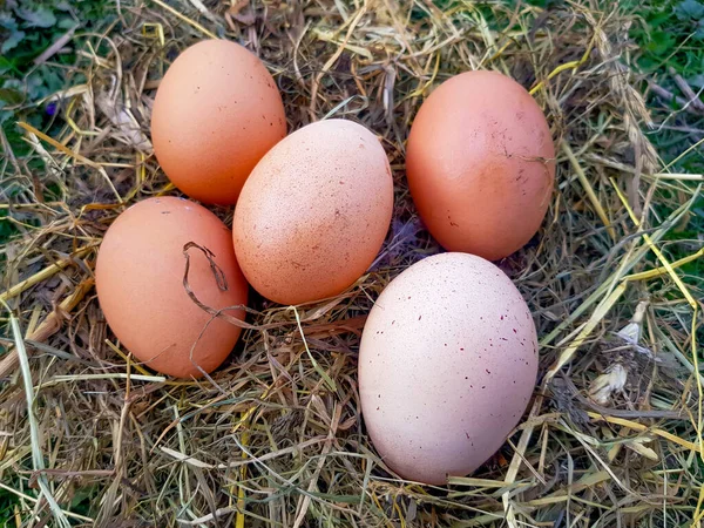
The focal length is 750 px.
Set the gripper width for the egg at [446, 367]: how wide is it? (in cm) Round it. 4cm
Can you tell how far the egg at [446, 367] is from the camera? (in cm) Round it. 18cm
